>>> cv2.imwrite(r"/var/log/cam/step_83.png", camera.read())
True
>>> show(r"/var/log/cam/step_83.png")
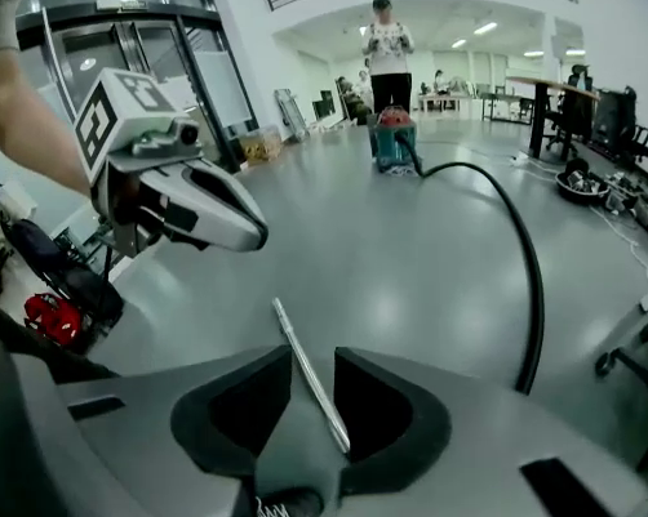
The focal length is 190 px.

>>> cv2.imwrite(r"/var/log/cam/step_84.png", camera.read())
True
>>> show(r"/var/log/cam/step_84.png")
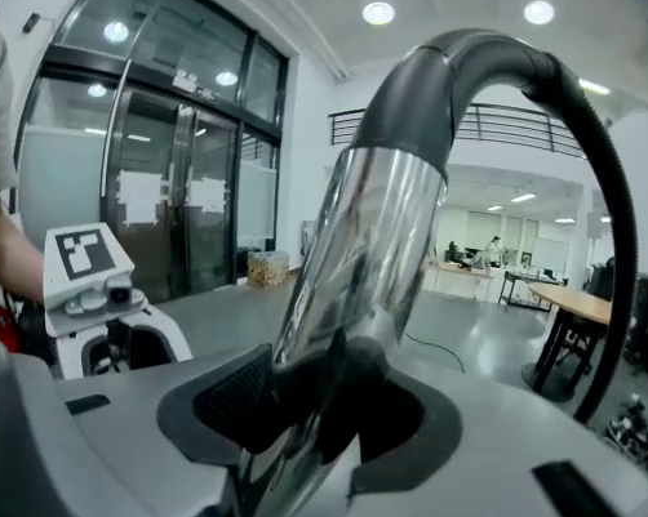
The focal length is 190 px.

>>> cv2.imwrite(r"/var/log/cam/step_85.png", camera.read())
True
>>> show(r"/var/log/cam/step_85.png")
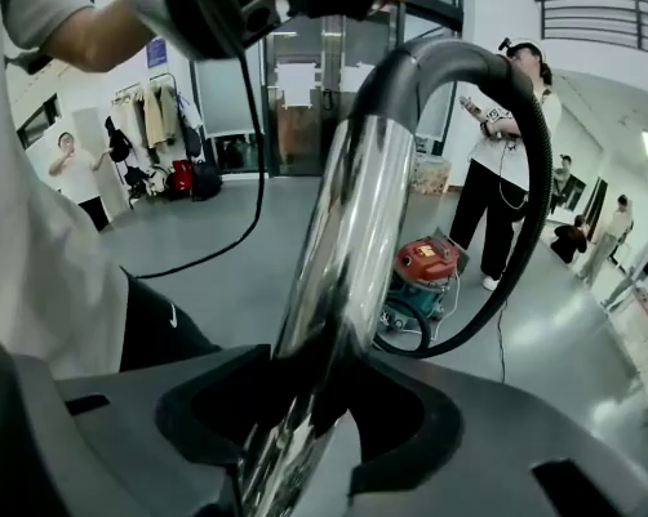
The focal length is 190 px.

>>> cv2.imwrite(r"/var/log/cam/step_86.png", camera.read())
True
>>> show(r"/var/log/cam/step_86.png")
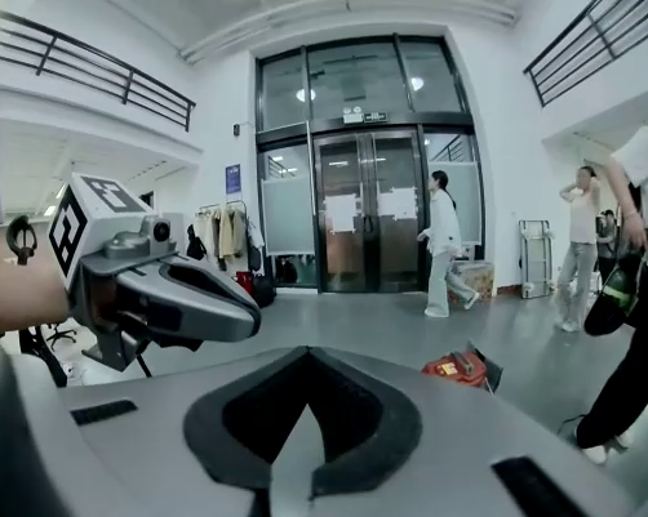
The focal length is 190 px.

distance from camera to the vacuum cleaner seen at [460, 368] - 0.7 m
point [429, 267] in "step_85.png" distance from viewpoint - 0.8 m
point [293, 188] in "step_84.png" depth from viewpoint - 3.4 m
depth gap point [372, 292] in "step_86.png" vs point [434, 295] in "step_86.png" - 1.0 m
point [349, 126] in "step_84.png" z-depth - 3.9 m
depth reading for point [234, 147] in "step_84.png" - 2.5 m
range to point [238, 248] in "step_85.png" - 1.5 m
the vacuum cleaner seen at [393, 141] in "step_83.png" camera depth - 1.3 m
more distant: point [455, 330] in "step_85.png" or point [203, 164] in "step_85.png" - point [203, 164] in "step_85.png"
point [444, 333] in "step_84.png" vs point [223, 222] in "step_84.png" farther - point [223, 222] in "step_84.png"
